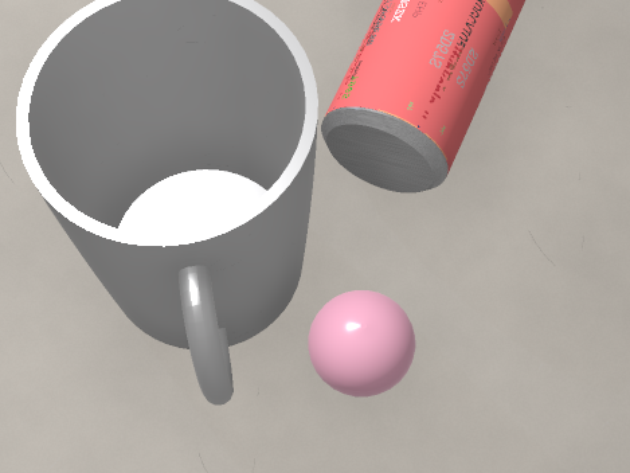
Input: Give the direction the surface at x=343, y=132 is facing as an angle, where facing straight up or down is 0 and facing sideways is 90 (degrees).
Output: 90
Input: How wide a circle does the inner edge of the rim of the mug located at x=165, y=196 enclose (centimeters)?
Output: 8
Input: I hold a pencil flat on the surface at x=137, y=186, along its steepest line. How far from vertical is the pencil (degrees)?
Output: 4
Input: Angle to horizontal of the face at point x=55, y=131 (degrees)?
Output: 88
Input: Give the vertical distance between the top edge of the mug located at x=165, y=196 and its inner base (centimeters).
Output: 11
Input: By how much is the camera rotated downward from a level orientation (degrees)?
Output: 66
